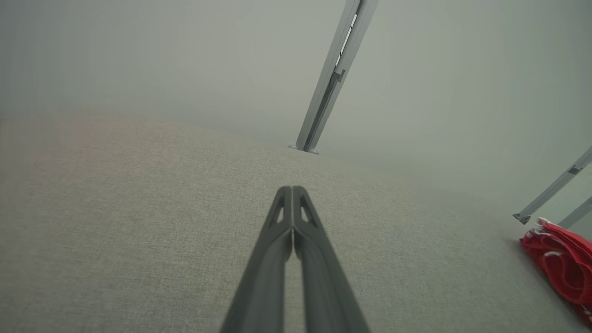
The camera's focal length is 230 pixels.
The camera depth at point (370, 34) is 599 mm.
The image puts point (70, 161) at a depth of 249 mm.
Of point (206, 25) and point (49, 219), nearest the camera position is point (49, 219).
